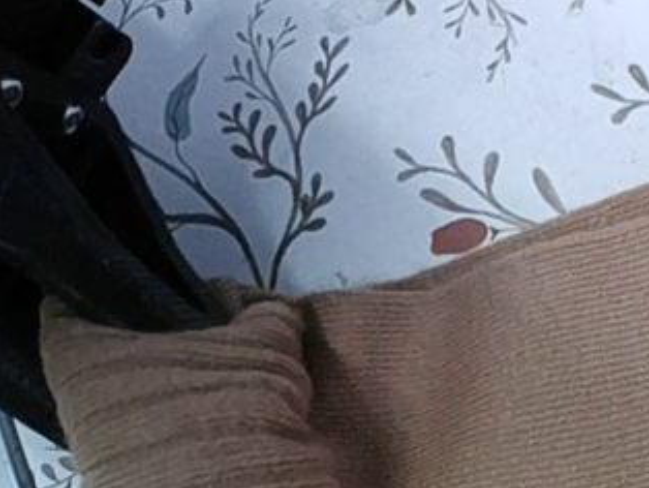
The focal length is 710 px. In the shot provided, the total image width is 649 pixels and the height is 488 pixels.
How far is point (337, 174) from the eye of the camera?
0.472ft

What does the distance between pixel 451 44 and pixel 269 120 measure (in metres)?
0.045

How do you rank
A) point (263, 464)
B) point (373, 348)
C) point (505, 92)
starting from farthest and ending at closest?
point (505, 92), point (373, 348), point (263, 464)

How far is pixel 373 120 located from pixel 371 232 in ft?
0.090

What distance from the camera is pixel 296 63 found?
167 millimetres

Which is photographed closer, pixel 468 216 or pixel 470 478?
pixel 470 478

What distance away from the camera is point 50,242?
95 millimetres

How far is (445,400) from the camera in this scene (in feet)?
0.340

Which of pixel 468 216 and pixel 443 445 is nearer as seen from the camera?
pixel 443 445

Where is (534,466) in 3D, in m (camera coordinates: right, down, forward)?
(0.030, 0.030, 0.091)

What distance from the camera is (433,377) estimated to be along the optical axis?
10.7 cm

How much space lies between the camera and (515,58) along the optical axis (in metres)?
0.137

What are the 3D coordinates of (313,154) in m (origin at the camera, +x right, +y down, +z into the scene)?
(-0.002, -0.019, 0.150)

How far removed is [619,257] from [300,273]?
0.060m

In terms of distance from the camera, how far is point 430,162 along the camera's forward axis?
0.442 ft

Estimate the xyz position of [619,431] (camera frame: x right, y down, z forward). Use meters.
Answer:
(0.041, 0.024, 0.089)

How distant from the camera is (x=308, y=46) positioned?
0.168m

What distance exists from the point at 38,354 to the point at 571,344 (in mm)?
79

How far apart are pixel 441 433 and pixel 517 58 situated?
0.077 meters

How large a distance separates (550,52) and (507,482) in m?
0.084

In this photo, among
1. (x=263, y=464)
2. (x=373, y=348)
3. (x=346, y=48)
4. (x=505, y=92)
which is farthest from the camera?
(x=346, y=48)

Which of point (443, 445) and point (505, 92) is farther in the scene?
point (505, 92)

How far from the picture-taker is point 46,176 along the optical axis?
9.5 centimetres
